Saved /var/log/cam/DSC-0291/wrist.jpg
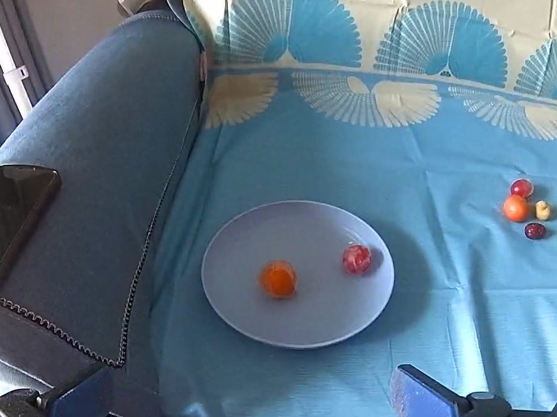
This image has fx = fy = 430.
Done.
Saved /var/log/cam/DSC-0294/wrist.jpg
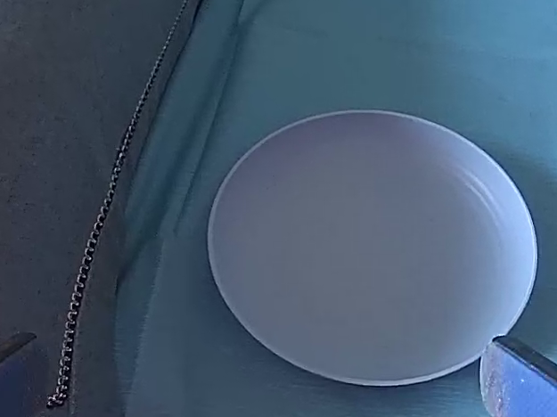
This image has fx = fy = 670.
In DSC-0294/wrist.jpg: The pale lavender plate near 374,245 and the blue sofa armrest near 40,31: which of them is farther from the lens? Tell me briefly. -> The pale lavender plate sits farther back.
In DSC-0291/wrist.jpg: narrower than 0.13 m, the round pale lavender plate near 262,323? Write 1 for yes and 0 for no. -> 0
